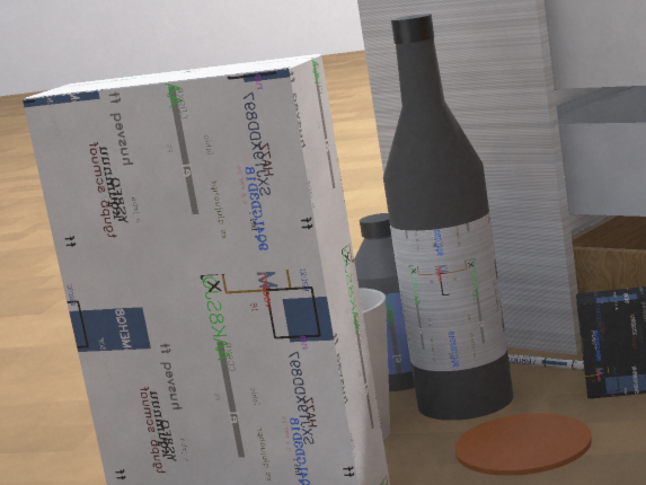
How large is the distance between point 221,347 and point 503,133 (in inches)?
13.77

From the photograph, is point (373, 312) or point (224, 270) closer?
point (224, 270)

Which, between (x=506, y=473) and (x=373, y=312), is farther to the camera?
(x=373, y=312)

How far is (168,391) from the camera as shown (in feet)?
2.764

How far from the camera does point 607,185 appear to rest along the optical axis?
3.350 ft

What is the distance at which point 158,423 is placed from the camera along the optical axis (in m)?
0.852

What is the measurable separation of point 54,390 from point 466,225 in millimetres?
464

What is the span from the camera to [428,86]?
93.2cm

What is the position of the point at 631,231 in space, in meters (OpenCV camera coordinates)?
(0.283, -0.010, 1.164)

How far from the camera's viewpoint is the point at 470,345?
37.60 inches

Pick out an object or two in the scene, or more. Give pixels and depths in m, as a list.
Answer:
- box (214, 294): 0.811 m
- coaster (523, 444): 0.896 m
- bottle (443, 244): 0.936 m

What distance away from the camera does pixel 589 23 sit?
0.991 meters

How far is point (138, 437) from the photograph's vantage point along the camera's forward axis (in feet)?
2.822

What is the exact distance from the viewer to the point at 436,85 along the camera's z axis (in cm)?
93.5

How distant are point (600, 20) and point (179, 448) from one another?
1.492 ft

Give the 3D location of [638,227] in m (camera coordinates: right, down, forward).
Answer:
(0.291, -0.014, 1.173)

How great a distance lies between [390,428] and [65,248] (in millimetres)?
292
